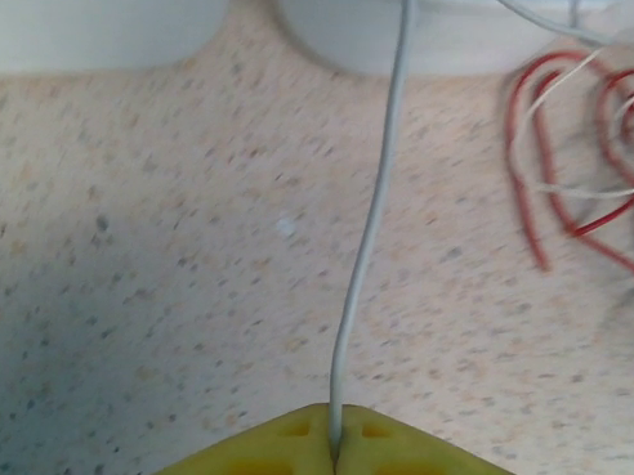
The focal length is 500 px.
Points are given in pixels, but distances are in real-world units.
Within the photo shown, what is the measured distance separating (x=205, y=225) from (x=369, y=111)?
3.58 inches

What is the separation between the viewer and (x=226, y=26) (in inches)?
8.47

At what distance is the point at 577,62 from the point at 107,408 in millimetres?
288

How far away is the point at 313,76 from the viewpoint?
0.721ft

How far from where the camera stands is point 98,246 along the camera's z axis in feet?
0.551

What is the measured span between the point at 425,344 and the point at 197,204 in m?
0.101

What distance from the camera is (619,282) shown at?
231 mm

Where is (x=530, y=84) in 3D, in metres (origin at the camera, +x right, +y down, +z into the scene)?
(0.112, -0.080, 0.261)

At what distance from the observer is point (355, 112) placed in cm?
21.9

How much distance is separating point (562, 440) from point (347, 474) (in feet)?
0.546

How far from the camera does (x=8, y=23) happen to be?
0.145m

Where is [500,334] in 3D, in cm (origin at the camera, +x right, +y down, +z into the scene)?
(7.5, 4.0, 20.2)

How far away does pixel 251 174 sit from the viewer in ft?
0.637

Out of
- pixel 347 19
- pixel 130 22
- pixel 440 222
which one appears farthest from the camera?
pixel 440 222

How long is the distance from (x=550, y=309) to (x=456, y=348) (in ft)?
0.172

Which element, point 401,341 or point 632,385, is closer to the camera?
point 401,341

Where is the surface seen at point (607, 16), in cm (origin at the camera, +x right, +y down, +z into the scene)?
(15.5, -11.8, 26.4)

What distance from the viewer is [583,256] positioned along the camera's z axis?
23.0 cm

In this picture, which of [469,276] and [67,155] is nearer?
[67,155]

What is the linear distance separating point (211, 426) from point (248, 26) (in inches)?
6.41

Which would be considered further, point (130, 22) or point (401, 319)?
point (401, 319)

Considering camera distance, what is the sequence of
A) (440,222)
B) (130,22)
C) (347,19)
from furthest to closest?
(440,222) > (347,19) > (130,22)

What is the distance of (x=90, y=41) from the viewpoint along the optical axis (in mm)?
163
